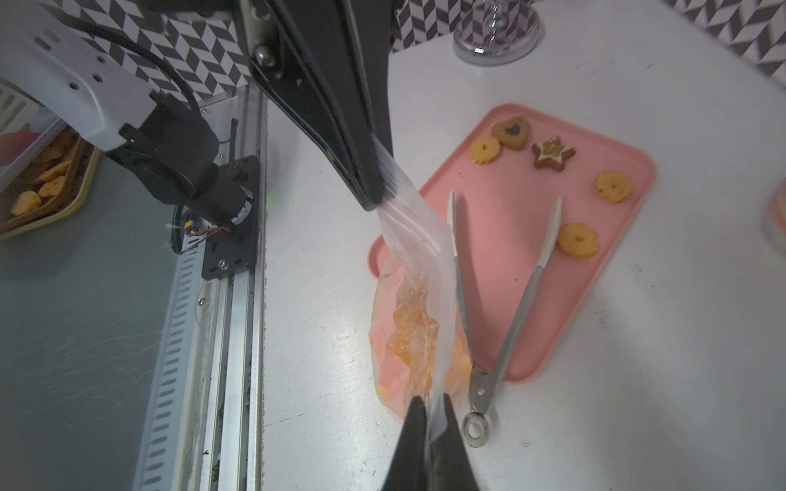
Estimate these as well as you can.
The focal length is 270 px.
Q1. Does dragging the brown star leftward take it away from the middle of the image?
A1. no

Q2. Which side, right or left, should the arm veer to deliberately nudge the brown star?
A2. right

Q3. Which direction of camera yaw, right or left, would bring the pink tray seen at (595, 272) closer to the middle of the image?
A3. right

